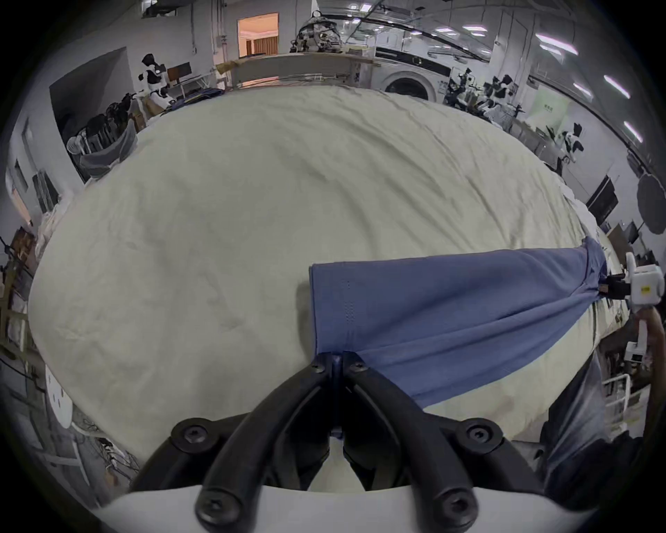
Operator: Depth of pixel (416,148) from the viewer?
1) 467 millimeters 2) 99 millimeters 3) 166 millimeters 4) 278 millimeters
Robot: 4
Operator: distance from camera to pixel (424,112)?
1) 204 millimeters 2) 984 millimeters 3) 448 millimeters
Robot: 3
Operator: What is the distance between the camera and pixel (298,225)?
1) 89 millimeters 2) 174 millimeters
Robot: 2
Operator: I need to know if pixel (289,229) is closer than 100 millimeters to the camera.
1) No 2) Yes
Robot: 1
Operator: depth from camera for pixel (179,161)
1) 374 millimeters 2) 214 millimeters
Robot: 2
